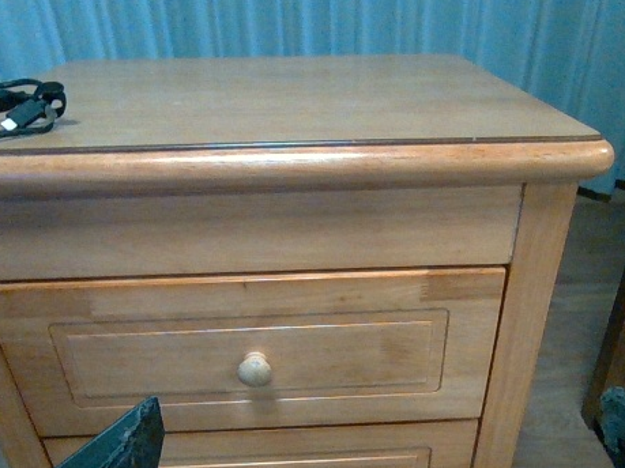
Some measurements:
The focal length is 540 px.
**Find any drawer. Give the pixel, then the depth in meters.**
[255, 351], 0.411 metres

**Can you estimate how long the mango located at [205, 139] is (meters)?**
No mango in this image.

